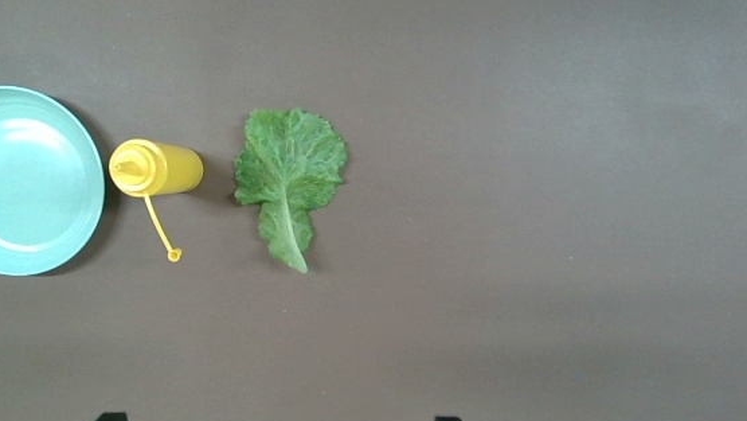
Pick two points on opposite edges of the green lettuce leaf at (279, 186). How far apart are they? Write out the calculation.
True size ~ 13.6 cm
Edges: (261, 234), (308, 114)
Apparent size = sqrt((308 - 261)**2 + (234 - 114)**2) = 129 px
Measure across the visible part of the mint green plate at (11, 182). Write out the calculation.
True size ~ 19.9 cm
Edges: (10, 86), (10, 275)
Apparent size = 275 - 86 = 189 px
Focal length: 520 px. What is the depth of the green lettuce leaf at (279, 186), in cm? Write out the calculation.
Depth = focal length * true size / apparent size = 520 * 13.6 / 129 = 54.8 cm
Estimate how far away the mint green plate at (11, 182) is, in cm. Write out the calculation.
Depth = focal length * true size / apparent size = 520 * 19.9 / 189 = 54.8 cm
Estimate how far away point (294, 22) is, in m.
0.54
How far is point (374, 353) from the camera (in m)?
0.59
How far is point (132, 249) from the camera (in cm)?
57.6
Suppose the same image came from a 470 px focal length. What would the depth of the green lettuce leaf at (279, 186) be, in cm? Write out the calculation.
Depth = focal length * true size / apparent size = 470 * 13.6 / 129 = 49.6 cm
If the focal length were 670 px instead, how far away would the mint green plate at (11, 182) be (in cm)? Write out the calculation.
Depth = focal length * true size / apparent size = 670 * 19.9 / 189 = 70.5 cm
